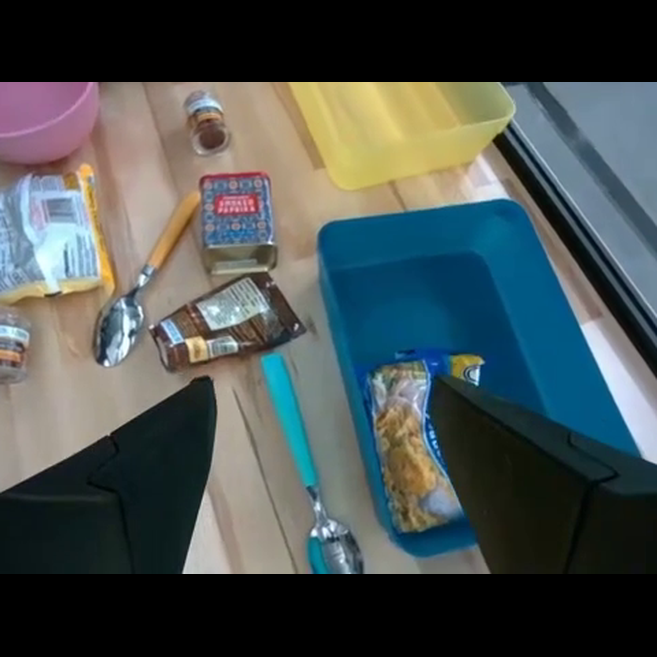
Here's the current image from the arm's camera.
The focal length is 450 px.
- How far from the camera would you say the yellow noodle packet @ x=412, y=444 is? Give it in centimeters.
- ~34.1 centimetres
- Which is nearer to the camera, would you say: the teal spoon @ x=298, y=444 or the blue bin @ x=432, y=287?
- The teal spoon
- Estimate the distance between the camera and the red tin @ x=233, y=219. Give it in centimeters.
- ~38.5 centimetres
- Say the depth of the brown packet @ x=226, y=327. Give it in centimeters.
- ~37.5 centimetres
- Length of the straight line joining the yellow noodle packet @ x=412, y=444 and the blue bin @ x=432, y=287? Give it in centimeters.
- ~16.0 centimetres
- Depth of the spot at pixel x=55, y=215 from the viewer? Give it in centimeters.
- ~36.4 centimetres
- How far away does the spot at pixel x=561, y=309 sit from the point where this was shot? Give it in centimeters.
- ~37.1 centimetres
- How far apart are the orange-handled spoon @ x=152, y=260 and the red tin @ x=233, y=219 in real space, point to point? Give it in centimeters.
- ~8.6 centimetres
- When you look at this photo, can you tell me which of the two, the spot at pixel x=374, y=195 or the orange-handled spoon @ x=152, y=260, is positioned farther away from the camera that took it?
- The spot at pixel x=374, y=195
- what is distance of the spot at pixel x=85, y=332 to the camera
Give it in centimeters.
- ~37.4 centimetres
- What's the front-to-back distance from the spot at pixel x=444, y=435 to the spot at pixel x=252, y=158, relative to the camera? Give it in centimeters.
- ~35.5 centimetres
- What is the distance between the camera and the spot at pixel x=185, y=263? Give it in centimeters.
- ~41.2 centimetres
